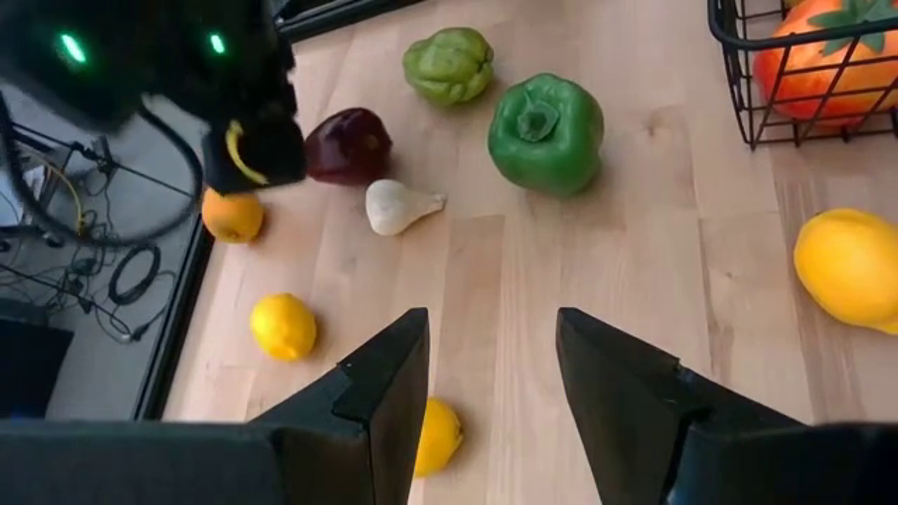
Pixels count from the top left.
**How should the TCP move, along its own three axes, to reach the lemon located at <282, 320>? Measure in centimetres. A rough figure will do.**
In the gripper's frame, the offset from the fingertips to the lemon located at <282, 320> is 15 centimeters left, 12 centimeters down and 24 centimeters forward.

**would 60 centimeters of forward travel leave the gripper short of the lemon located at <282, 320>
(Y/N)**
N.

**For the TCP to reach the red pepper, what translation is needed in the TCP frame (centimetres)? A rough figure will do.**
10 centimeters left / 1 centimeter up / 32 centimeters forward.

